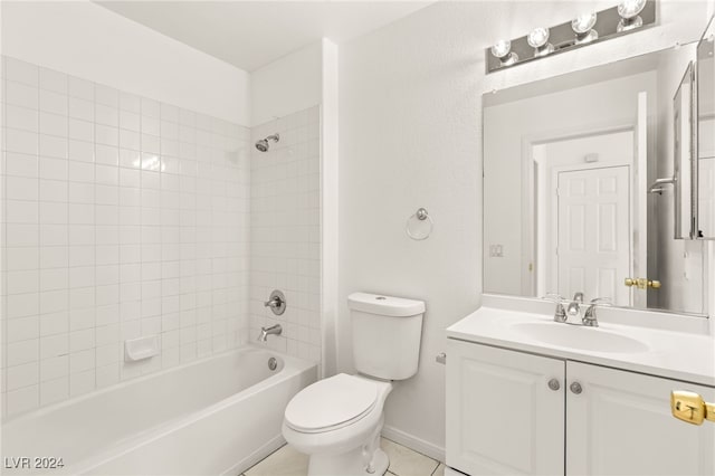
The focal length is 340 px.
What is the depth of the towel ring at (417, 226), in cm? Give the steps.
Edges: (420, 207), (420, 240)
Real size ≈ 18.2 cm
Size in the image = 240 - 207 = 33 px
Depth = focal length · real size / size in the image = 340 · 18.2 / 33 = 187.5 cm
